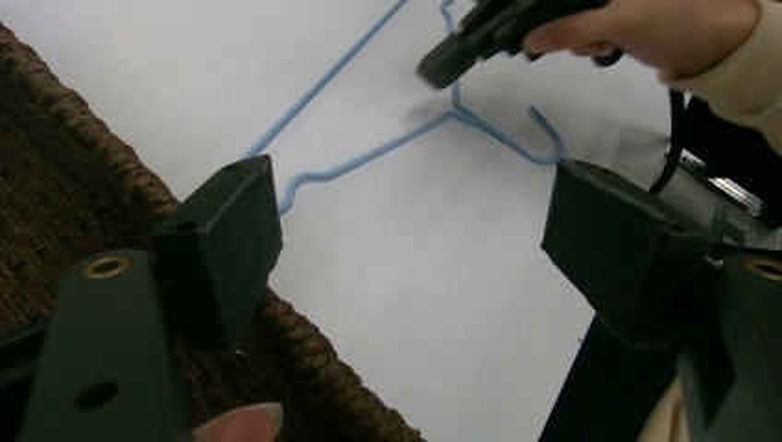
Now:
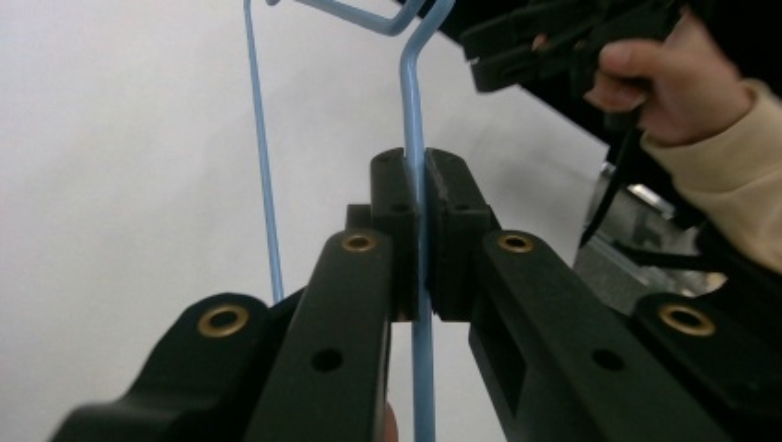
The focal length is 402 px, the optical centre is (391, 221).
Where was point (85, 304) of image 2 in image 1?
[240, 130]
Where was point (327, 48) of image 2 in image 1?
out of view
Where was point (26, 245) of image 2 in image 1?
[197, 84]
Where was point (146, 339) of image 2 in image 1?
[285, 162]
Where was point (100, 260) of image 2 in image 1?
[249, 102]
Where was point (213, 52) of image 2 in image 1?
out of view
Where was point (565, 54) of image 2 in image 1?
moved
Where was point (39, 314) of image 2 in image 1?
[208, 130]
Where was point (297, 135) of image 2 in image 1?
[402, 36]
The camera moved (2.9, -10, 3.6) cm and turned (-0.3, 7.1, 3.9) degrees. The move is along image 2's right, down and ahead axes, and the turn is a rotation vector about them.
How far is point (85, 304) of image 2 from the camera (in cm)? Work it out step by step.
In image 1: (240, 130)
Lens distortion: small
Without the rotation = (240, 130) rotated by (0.3, -7.1, -3.9) degrees = (173, 135)
Disparity in y = 135 - 304 = -169 px
Pixels from centre = 135 - 221 = -86 px
Depth = (focal length × move down - pixels from centre × move ahead) / disparity = (402 × (-10) - (-86) × 3.6) / (-169) = (-4020 - (-309.6)) / (-169) = -3710.4 / (-169) = 22.0 cm
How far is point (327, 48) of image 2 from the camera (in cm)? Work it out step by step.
In image 1: out of view, so can't triangulate
Depth ≈ 39.9 cm
